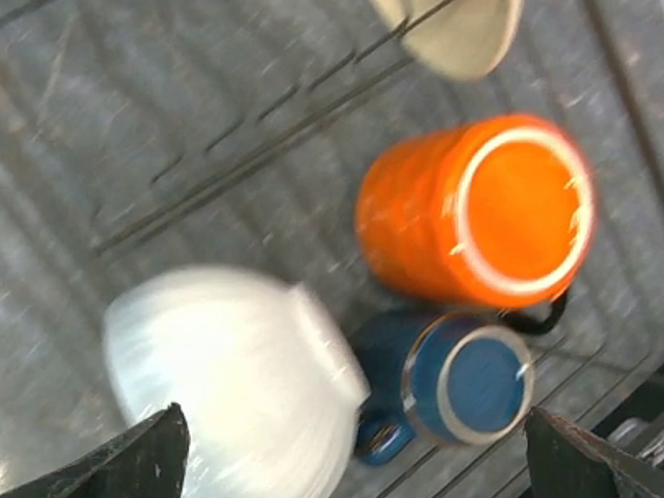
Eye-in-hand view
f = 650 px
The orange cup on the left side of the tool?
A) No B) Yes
A
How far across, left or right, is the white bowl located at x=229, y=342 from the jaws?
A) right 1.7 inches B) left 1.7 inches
B
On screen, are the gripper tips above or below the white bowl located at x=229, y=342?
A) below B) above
A
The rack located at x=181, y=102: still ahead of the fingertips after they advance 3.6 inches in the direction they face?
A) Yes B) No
A
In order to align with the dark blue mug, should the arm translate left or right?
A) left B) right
B
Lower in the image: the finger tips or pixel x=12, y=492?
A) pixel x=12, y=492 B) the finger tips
A
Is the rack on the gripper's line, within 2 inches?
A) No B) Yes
A
